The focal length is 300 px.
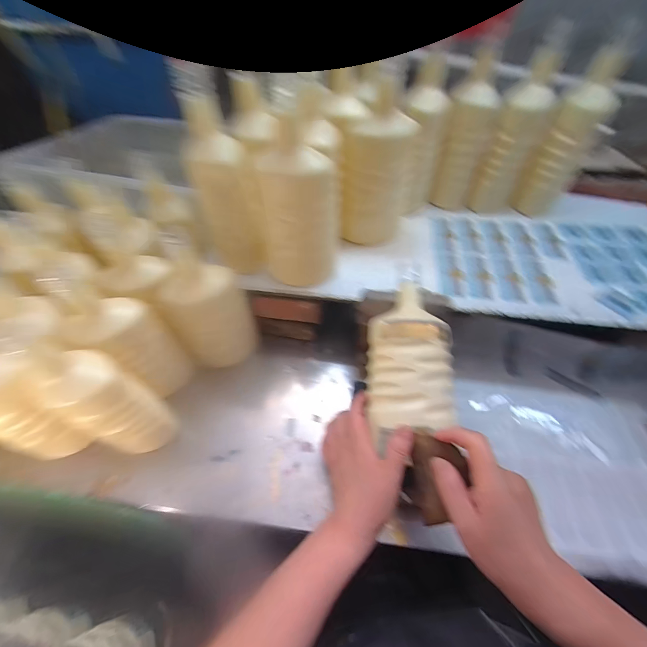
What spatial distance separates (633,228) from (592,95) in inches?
9.54

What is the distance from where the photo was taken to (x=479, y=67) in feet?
1.433

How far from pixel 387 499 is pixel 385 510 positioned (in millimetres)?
10

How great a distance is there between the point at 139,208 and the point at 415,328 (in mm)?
467

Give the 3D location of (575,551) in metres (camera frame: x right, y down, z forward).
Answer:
(0.308, 0.280, 0.373)

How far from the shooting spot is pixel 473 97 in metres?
0.452

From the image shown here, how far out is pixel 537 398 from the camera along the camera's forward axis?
1.648 ft

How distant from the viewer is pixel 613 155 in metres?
0.642

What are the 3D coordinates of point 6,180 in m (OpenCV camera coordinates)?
(-0.480, -0.217, 0.463)

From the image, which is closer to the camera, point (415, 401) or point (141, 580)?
point (415, 401)

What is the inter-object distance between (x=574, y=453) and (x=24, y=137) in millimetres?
1274

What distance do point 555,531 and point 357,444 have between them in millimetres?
288

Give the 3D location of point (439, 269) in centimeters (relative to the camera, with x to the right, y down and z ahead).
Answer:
(18.4, -8.6, 48.4)

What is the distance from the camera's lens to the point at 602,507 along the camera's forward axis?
0.396 metres

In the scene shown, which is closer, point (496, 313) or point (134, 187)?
point (496, 313)

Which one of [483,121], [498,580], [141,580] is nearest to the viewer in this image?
[498,580]

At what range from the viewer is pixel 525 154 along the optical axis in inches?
19.88

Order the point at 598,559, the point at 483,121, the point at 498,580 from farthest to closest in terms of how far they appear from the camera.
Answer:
the point at 483,121 > the point at 598,559 > the point at 498,580

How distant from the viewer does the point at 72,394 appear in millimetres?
327

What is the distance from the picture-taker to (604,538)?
0.379 metres

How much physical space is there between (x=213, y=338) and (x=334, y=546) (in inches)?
12.58

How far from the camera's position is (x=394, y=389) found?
1.188 feet

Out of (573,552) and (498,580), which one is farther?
(573,552)
